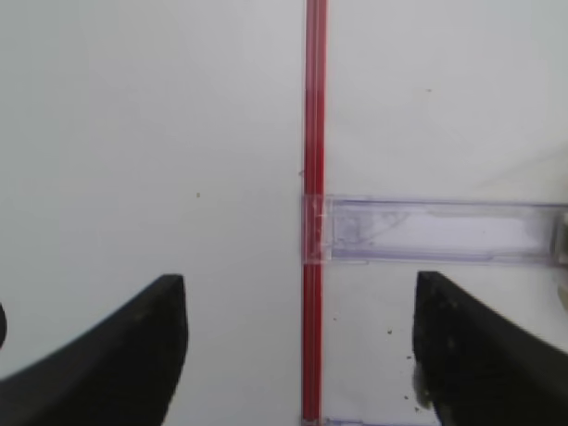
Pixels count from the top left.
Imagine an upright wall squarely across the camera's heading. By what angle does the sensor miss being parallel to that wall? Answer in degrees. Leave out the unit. 75
